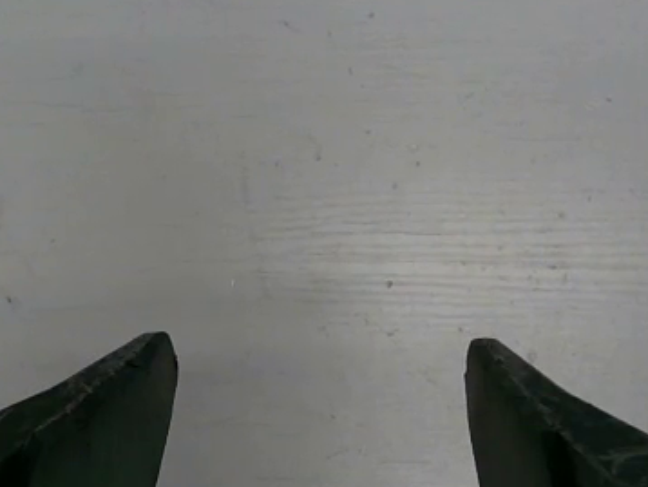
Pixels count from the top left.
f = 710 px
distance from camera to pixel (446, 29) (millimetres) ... 316
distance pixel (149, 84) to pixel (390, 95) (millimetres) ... 105
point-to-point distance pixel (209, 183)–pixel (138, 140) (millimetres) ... 36
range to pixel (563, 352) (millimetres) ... 304
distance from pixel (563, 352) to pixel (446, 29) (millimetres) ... 150
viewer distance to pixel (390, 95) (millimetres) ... 313
